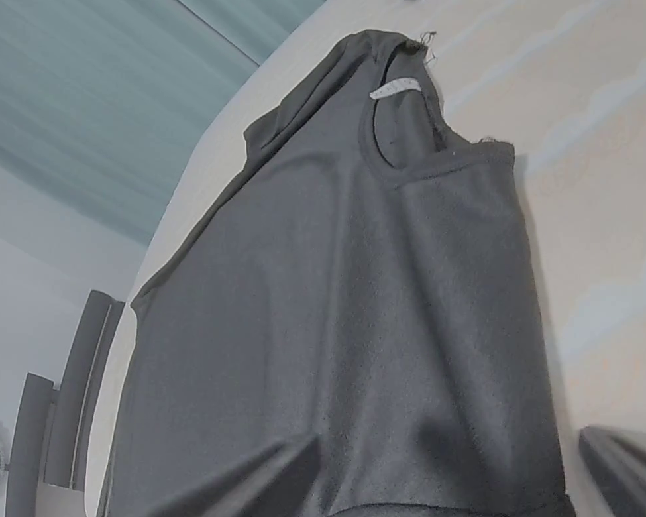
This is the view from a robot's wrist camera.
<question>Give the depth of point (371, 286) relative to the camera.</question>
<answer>Roughly 0.158 m.</answer>
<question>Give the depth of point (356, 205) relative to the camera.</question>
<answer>Roughly 0.200 m.</answer>
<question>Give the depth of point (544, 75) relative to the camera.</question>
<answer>Roughly 0.138 m.</answer>
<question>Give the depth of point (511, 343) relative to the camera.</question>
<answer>Roughly 0.089 m.</answer>
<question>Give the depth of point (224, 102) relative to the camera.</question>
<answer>Roughly 1.725 m.</answer>
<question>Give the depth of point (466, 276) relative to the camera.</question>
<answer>Roughly 0.112 m.</answer>
